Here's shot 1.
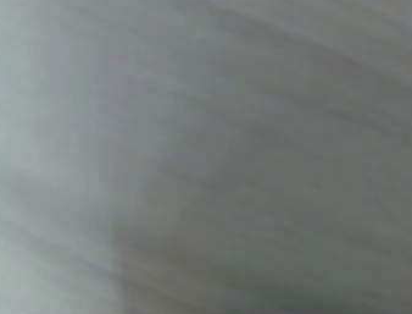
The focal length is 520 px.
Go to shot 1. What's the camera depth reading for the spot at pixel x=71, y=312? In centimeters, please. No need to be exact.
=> Roughly 11cm
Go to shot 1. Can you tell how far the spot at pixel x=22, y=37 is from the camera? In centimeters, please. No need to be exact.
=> Roughly 9cm
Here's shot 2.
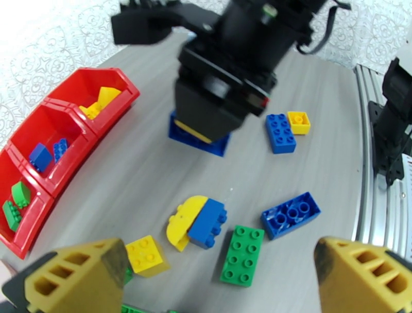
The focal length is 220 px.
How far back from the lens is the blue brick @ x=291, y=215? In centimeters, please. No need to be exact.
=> Roughly 23cm
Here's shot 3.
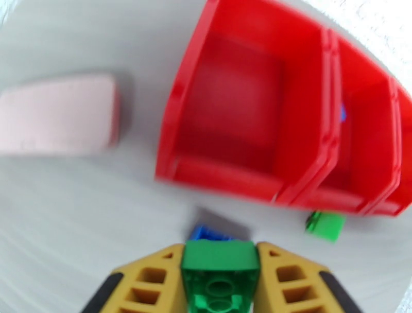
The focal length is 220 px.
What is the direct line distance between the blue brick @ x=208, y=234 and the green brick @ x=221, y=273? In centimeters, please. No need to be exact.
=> Roughly 11cm
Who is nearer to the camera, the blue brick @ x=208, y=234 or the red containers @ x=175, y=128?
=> The red containers
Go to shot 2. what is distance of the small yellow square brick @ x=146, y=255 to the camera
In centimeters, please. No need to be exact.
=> Roughly 18cm
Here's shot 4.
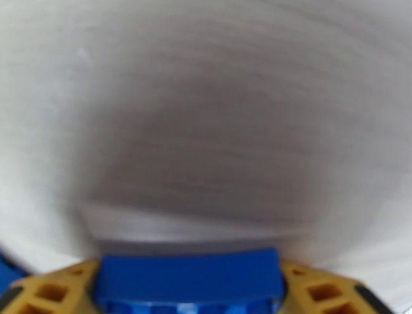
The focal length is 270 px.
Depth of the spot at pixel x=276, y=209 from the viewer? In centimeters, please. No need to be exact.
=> Roughly 7cm
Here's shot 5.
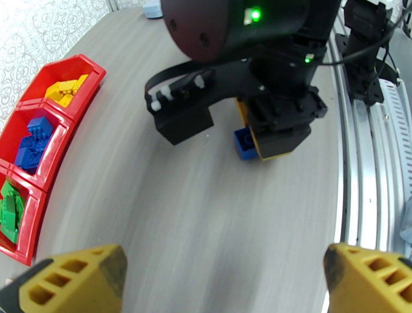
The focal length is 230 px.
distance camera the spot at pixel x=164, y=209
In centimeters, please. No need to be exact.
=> Roughly 25cm
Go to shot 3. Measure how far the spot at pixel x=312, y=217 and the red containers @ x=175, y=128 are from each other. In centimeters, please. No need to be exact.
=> Roughly 19cm
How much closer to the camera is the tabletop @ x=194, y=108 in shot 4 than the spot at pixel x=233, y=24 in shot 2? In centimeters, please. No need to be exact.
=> 7cm
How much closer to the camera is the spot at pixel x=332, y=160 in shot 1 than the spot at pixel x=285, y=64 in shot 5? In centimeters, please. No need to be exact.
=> 6cm
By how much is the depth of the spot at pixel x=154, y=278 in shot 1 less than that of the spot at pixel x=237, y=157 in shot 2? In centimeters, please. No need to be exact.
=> 20cm
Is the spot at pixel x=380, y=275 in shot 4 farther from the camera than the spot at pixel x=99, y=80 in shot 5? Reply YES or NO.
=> NO
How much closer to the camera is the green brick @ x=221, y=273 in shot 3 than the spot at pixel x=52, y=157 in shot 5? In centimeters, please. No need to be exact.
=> 21cm
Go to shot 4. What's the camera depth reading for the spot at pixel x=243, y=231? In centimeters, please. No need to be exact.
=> Roughly 8cm
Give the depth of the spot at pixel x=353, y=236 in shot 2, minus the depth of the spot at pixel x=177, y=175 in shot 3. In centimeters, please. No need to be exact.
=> 5cm
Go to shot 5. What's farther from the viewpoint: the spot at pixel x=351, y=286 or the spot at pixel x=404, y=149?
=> The spot at pixel x=404, y=149
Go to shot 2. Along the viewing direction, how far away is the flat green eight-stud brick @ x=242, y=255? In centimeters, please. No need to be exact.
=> Roughly 20cm
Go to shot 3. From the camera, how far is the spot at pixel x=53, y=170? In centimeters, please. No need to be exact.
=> Roughly 17cm
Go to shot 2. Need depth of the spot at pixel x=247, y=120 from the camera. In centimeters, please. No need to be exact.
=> Roughly 35cm
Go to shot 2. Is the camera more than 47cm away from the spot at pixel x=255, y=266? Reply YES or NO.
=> NO
